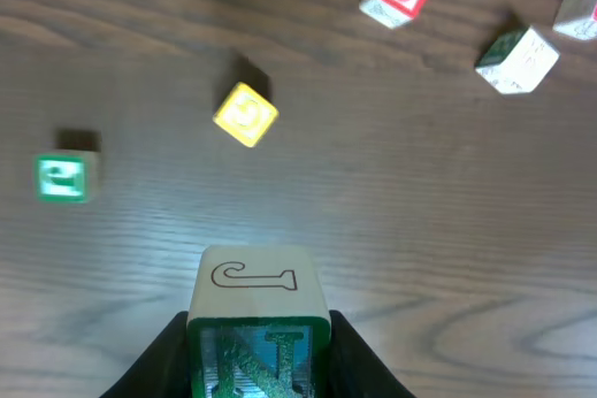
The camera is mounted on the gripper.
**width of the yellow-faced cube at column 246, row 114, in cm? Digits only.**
3.1

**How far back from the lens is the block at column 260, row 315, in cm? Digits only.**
7.5

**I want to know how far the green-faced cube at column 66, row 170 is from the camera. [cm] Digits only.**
23.7

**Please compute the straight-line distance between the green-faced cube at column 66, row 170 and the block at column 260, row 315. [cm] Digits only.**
20.6

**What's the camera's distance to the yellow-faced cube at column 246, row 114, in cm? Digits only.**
23.8

